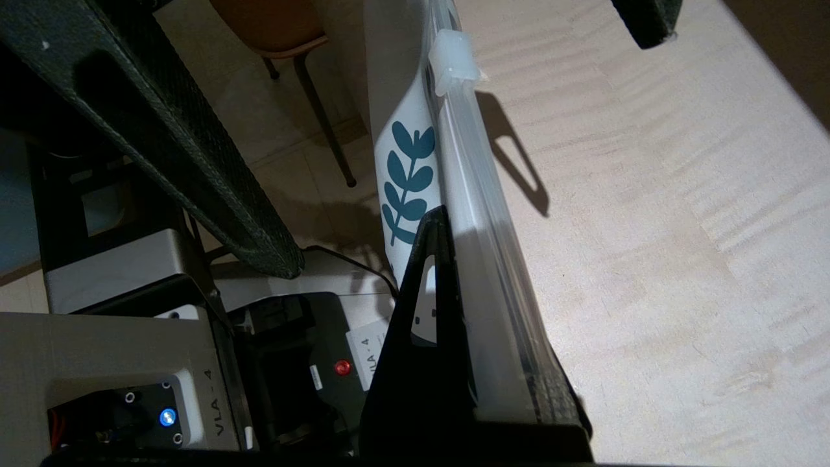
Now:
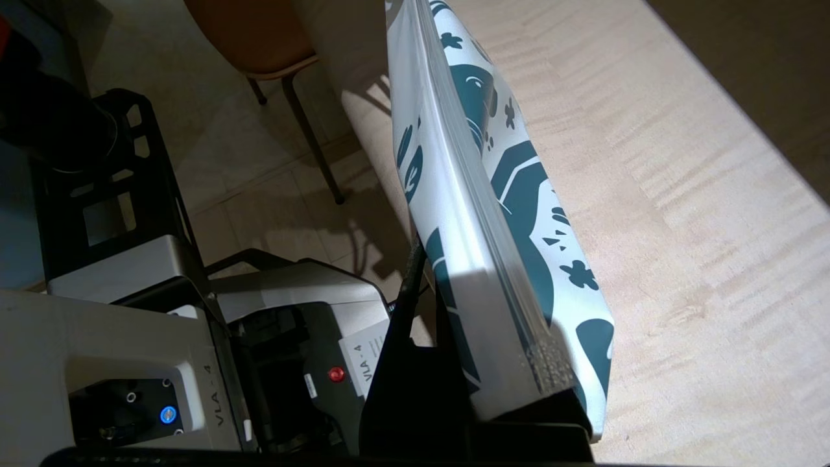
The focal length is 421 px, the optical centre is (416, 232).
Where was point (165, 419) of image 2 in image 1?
[164, 421]
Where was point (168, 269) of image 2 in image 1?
[168, 265]
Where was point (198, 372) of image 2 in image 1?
[197, 379]
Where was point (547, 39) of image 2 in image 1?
[598, 39]
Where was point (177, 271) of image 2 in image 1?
[178, 268]
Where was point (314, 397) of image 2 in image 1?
[319, 389]
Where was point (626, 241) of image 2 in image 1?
[680, 290]
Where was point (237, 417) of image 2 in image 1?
[238, 422]
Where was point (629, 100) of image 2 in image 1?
[692, 118]
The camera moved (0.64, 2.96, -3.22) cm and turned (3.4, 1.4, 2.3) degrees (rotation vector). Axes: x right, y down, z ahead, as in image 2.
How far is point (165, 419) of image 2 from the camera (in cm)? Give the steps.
Same point in image 1: (164, 421)
Lens distortion: small
Without the rotation = (164, 421) rotated by (-3.4, -1.4, -2.3) degrees = (151, 466)
Disparity in y = 466 - 419 = 47 px
Pixels from centre = 466 - 232 = 234 px
Depth = (focal length * move down - pixels from centre * move ahead) / disparity = (421 * 2.96 - 234 * (-3.22)) / 47 = (1246.16 - (-753.48)) / 47 = 1999.64 / 47 = 42.5 cm
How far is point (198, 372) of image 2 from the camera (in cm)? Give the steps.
Same point in image 1: (197, 379)
Lens distortion: small
Without the rotation = (197, 379) rotated by (-3.4, -1.4, -2.3) degrees = (185, 419)
Disparity in y = 419 - 372 = 47 px
Pixels from centre = 419 - 232 = 187 px
Depth = (focal length * move down - pixels from centre * move ahead) / disparity = (421 * 2.96 - 187 * (-3.22)) / 47 = (1246.16 - (-602.14)) / 47 = 1848.3 / 47 = 39.3 cm
